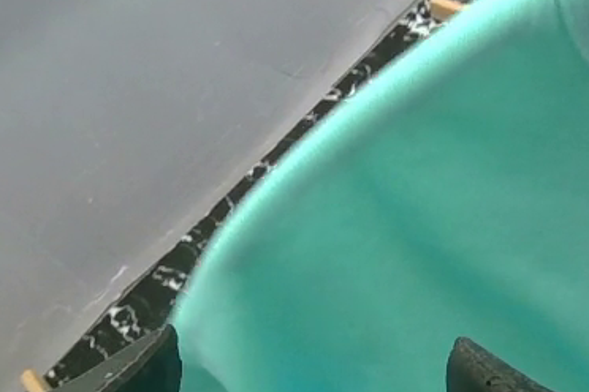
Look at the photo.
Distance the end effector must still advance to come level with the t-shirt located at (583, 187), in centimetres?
about 6.3 centimetres

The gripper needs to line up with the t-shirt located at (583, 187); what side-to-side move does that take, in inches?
right: 3.3 inches

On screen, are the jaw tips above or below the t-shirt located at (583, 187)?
below

